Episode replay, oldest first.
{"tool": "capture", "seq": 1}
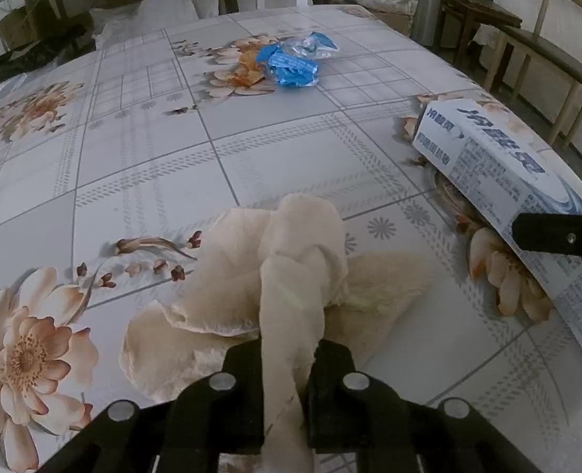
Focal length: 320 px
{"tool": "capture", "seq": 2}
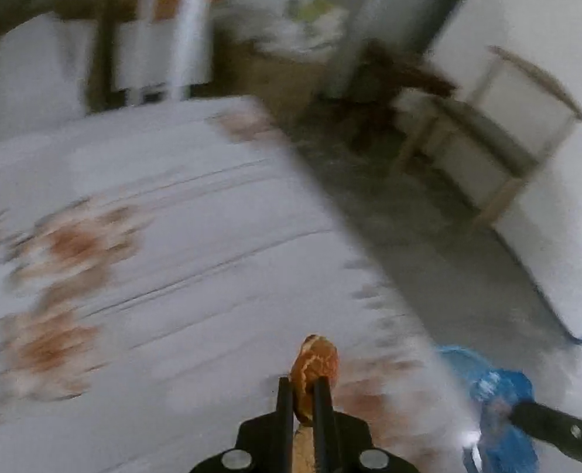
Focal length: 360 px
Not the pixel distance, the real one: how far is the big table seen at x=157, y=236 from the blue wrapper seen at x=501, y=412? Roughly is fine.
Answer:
27cm
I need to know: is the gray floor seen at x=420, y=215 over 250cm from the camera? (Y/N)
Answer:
N
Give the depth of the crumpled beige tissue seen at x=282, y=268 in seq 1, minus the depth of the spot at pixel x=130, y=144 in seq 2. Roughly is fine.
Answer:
-24cm
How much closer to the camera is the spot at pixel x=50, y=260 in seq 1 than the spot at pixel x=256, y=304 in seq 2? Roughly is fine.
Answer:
10cm
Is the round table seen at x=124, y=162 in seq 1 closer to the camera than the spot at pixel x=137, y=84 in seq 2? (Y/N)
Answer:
Y
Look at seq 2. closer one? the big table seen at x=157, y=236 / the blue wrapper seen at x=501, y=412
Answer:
the blue wrapper
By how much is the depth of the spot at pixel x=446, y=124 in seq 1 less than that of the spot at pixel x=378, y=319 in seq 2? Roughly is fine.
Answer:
11cm
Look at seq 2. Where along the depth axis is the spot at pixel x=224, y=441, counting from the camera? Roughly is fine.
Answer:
18cm
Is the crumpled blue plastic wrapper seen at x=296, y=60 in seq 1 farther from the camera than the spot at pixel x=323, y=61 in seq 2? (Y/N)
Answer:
N
